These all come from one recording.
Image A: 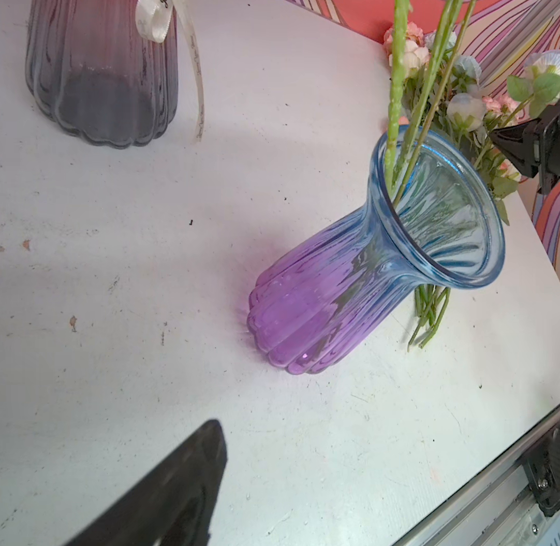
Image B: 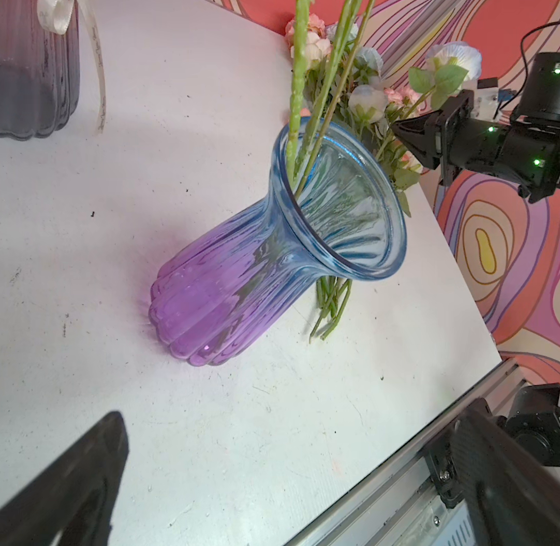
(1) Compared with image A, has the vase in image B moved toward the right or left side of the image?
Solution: Left
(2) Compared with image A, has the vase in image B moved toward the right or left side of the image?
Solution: Left
